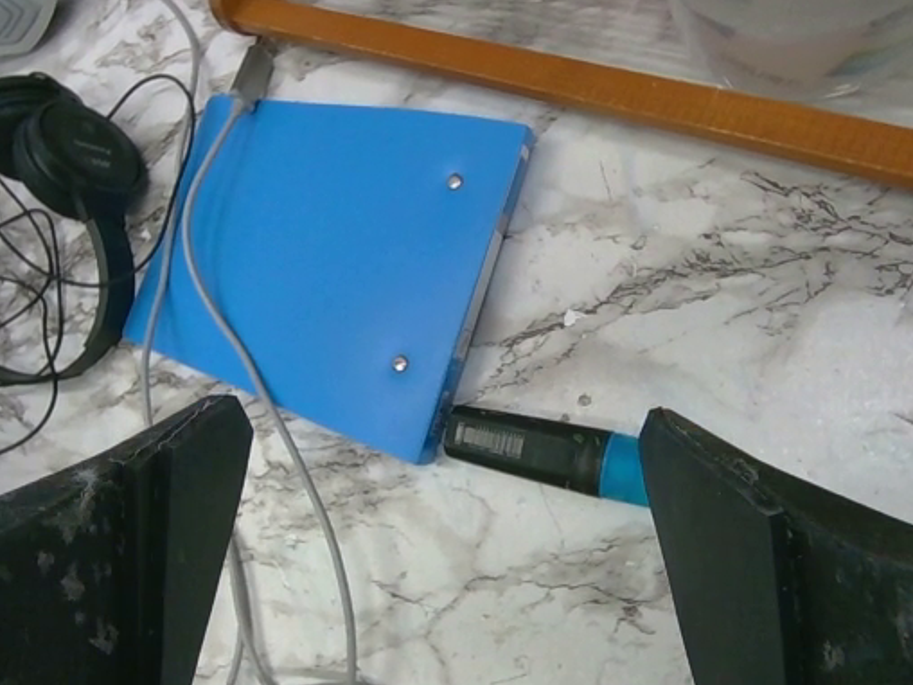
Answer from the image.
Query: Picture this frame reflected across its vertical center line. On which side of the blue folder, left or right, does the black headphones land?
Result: Right
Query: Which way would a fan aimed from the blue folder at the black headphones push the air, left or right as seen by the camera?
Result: Left
